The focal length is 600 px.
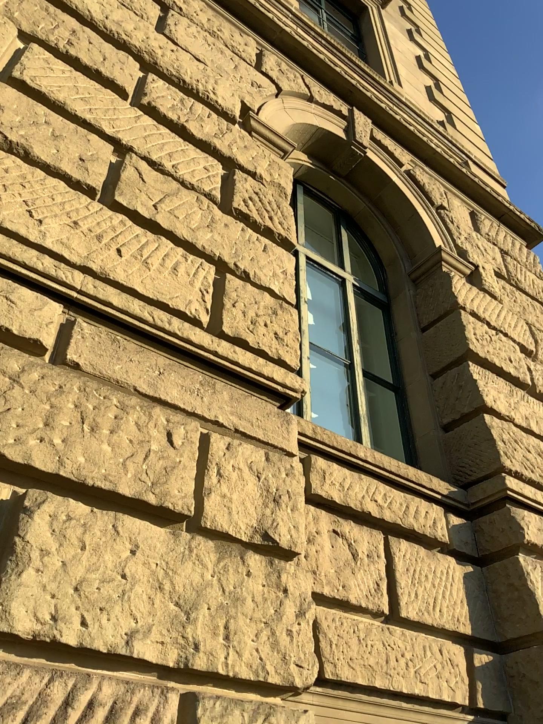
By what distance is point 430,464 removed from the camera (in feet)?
14.5

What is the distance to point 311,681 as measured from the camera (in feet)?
7.40

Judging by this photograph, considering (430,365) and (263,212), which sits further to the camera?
(430,365)

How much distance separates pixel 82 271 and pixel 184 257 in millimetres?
621

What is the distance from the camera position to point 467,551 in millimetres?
3691

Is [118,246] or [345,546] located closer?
[118,246]

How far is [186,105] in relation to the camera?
4.00 m

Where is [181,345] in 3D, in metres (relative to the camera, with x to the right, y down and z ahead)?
(-0.41, -0.05, 2.79)

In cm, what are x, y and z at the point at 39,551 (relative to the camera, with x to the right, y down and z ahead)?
(-70, 60, 184)

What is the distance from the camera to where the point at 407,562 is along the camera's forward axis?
3381mm

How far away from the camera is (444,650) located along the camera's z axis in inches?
124

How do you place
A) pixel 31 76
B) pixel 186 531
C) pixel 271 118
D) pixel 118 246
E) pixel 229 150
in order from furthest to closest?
pixel 271 118 → pixel 229 150 → pixel 31 76 → pixel 118 246 → pixel 186 531

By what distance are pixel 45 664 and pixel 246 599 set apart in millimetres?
753

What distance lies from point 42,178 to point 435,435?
3164 millimetres

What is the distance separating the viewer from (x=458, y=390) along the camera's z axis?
450cm

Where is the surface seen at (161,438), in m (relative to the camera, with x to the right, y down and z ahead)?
(-0.43, 0.33, 2.36)

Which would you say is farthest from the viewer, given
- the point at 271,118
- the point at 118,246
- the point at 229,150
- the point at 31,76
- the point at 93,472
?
the point at 271,118

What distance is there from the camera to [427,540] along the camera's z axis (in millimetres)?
3570

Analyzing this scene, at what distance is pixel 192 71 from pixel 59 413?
3.13 metres

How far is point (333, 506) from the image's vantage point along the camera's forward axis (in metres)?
3.22

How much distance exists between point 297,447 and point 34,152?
194cm

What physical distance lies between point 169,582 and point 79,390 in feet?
2.54
